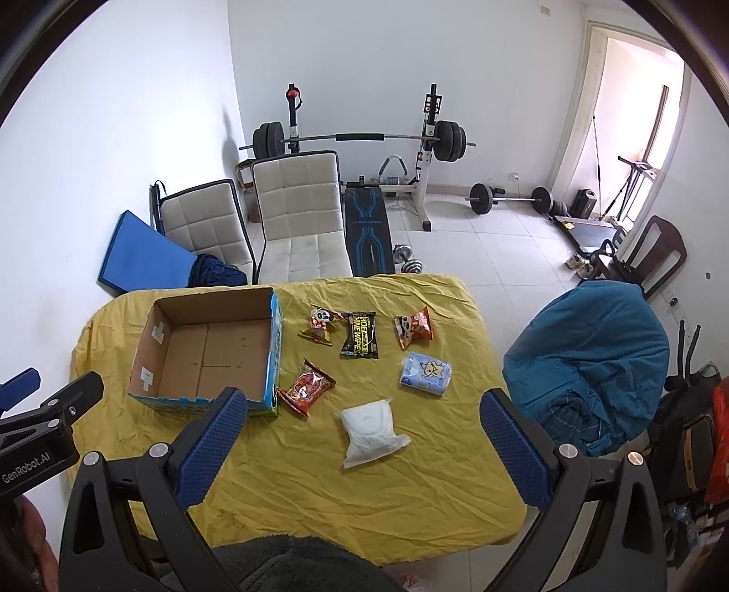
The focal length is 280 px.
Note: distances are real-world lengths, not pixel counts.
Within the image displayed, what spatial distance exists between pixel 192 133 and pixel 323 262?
3.640 feet

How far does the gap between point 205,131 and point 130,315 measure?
1297 mm

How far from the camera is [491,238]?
6.721 ft

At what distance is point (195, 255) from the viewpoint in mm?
1092

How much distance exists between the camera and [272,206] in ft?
3.991

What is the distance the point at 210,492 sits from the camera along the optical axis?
0.411 meters

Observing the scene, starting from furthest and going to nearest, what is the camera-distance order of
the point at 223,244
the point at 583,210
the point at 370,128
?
1. the point at 583,210
2. the point at 370,128
3. the point at 223,244

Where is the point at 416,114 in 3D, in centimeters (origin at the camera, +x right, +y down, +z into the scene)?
(42.1, -153.6, 179.5)

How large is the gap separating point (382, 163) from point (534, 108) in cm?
152.3

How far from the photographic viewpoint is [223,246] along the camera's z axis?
1152 mm

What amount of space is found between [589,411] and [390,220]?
1902 mm

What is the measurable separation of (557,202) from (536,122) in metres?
0.890

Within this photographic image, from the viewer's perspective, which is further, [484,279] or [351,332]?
[484,279]

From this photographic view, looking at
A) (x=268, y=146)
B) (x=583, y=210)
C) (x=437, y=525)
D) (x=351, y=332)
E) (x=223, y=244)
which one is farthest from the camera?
(x=583, y=210)

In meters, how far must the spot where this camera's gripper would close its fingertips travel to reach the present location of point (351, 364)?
0.481

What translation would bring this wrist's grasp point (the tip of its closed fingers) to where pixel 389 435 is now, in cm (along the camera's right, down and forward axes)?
(4.8, 19.7, 35.5)

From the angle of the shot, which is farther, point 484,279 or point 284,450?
point 484,279

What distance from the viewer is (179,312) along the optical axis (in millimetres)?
604

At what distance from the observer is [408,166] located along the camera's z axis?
212.8 cm

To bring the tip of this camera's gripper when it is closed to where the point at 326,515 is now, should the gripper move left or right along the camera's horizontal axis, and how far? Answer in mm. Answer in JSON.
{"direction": "left", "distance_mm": 67}

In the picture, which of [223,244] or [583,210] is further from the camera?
[583,210]

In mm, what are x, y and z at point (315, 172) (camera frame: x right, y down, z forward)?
(-208, -614, 1136)

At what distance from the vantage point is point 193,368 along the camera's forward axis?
0.574 metres

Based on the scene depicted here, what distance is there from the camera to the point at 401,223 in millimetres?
2115

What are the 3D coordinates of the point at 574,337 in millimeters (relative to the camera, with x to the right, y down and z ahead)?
(718, 92, 752)

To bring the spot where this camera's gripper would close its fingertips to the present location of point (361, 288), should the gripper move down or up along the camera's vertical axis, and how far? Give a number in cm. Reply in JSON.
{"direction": "up", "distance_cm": 9.2}

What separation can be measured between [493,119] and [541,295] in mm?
1521
